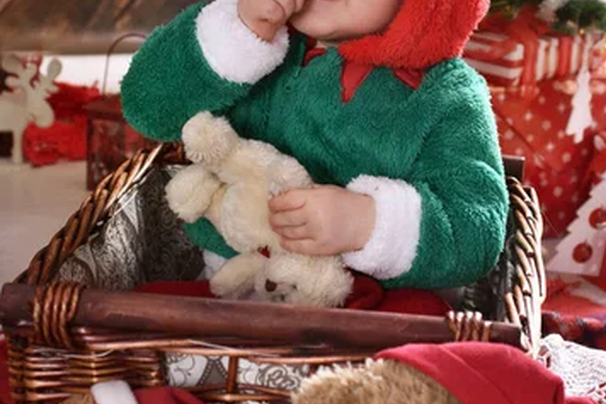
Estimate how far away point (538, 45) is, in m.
1.935
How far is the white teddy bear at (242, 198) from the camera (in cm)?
103.5
